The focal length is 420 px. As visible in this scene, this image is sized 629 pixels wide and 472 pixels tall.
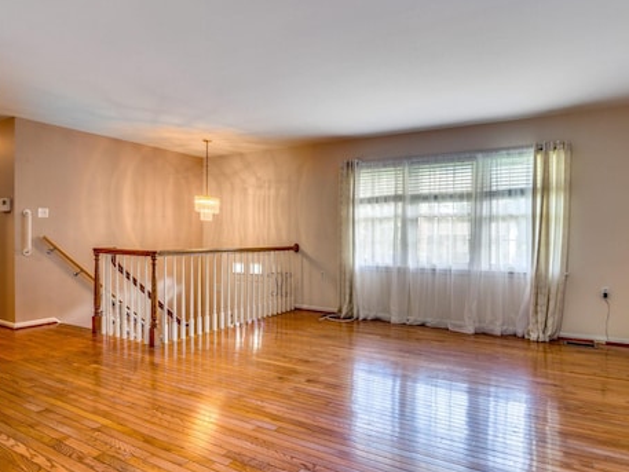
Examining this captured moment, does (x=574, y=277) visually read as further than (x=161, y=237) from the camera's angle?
No

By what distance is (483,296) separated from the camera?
4996 millimetres

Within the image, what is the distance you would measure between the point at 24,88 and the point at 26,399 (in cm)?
283

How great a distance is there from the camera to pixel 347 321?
5623 mm

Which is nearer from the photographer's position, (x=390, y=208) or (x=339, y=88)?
(x=339, y=88)

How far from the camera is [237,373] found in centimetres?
350

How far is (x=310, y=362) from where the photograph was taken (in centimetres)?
382

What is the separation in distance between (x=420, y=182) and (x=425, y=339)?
6.45 ft

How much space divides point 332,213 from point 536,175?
2.69 metres

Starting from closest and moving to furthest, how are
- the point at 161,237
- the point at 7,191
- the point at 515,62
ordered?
the point at 515,62 → the point at 7,191 → the point at 161,237

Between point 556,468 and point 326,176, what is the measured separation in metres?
4.68

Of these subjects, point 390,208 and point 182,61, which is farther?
point 390,208

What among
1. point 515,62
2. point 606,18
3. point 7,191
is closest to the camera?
point 606,18

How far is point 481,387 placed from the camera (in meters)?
3.20

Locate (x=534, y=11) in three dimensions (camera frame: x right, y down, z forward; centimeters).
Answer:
(132, -134, 248)

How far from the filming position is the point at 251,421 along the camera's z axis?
103 inches

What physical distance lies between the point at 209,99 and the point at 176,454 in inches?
128

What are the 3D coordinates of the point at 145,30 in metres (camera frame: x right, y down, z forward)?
(-1.12, -1.36, 2.80)

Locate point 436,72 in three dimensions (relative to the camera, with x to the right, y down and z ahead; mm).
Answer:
(1016, -1354, 3451)

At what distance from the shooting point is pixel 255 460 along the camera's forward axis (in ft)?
7.08

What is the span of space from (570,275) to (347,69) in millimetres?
3323

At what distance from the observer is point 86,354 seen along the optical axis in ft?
13.3

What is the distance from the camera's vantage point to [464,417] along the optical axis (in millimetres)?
2667
